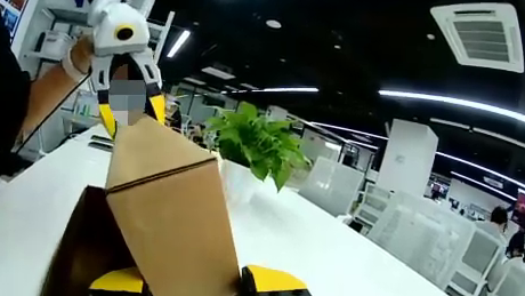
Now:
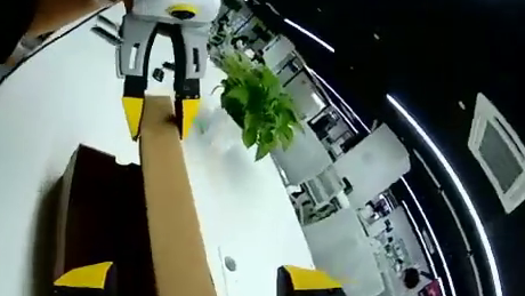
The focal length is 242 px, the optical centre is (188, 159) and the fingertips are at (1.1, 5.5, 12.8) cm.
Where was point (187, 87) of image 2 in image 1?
[150, 88]
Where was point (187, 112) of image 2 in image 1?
[157, 107]
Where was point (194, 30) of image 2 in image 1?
[141, 54]
